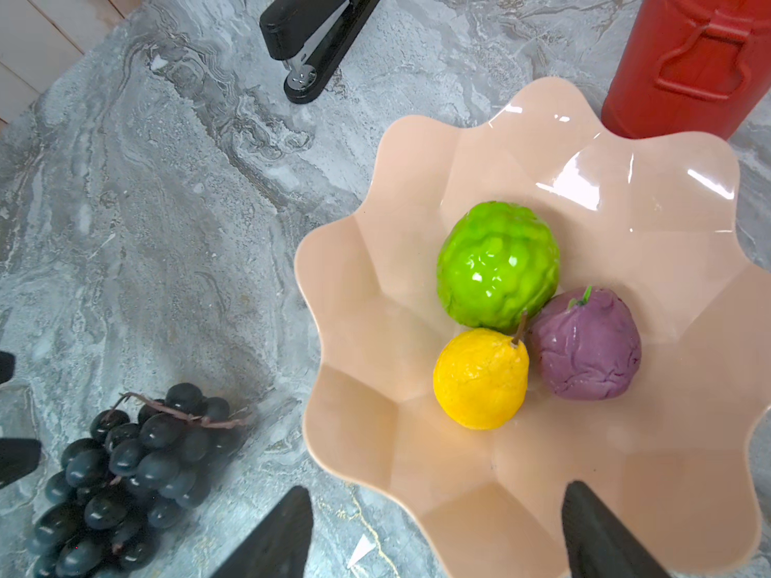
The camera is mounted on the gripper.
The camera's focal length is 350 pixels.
Were the wrist camera rolled upside down about its lens axis, would the black stapler at pixel (310, 31) show up to the right or left of the bumpy lime-green fruit at pixel (500, 255)?
Answer:
Right
Imagine looking back at the camera from the far side of the scene. Would the black stapler at pixel (310, 31) be on your left or right compared to the purple fruit at pixel (583, 340)?
Answer:
Right
Suppose a depth sensor's output is colored so far things are bright and near things are dark. Which of the black stapler at pixel (310, 31) or the yellow fruit at pixel (482, 364) shows up brighter?
Answer:
The black stapler
